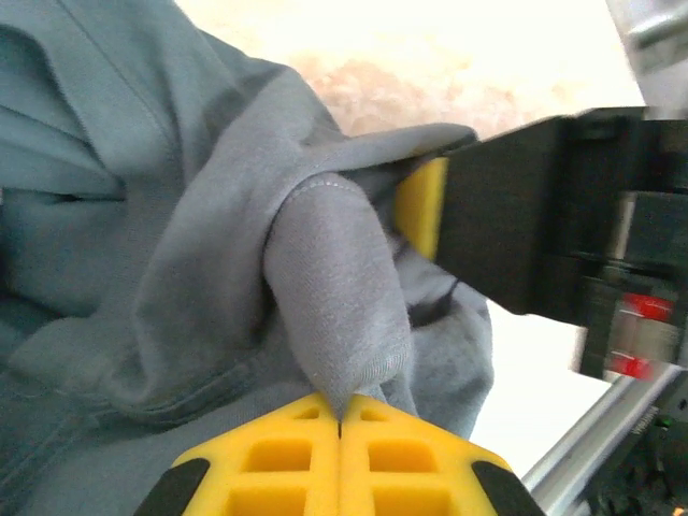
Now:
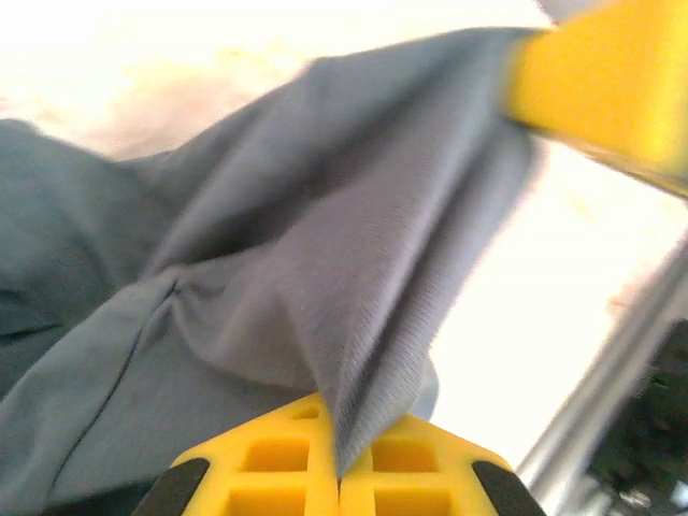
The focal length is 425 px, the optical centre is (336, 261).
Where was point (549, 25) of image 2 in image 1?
[626, 53]
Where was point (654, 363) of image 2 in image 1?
[656, 405]
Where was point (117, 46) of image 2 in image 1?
out of view
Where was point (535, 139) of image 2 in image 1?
moved
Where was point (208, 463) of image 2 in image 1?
on the gripper
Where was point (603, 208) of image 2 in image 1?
hidden
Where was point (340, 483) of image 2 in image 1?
on the gripper
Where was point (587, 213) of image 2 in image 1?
hidden
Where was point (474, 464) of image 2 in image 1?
on the gripper
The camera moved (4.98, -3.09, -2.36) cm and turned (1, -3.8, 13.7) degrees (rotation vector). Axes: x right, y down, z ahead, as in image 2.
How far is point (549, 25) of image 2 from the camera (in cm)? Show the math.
Match in image 1: (626, 53)
Lens distortion: small
Corrected for the turn = (626, 53) rotated by (-1, 3.8, -13.7) degrees = (606, -15)
Parallax in x = 606 - 549 = 57 px
Pixels from centre = 606 - 336 = 270 px
Depth = (focal length × move right - pixels from centre × move ahead) / parallax = (425 × 4.98 - 270 × (-2.36)) / 57 = (2116.5 - (-637.2)) / 57 = 2753.7 / 57 = 48.3 cm
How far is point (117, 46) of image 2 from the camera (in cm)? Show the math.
Match in image 1: out of view, so can't triangulate
Estimated depth ≈ 27.9 cm
